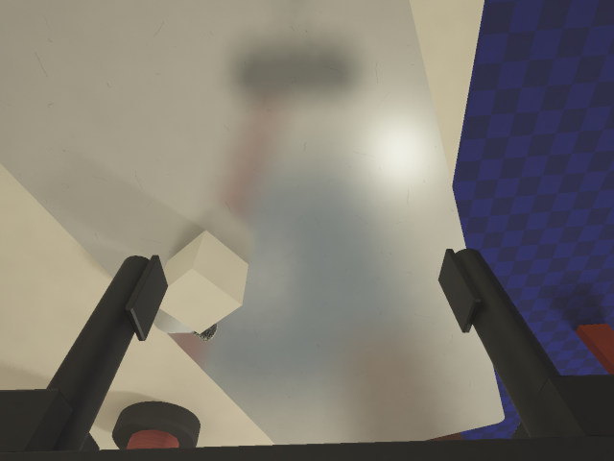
[request] Does pixel (69, 161) sit beyond the 30 cm mark from the camera? Format: JSON
[reply] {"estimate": false}
[request] Does pixel (441, 25) sit beyond the 30 cm mark from the camera? Format: JSON
[reply] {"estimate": false}
[request] Does the cube at (203, 282) sit beyond the 13 cm mark from the camera? Format: JSON
[reply] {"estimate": true}
[request] Does pixel (373, 109) sit beyond the 9 cm mark from the camera? Format: JSON
[reply] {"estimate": true}
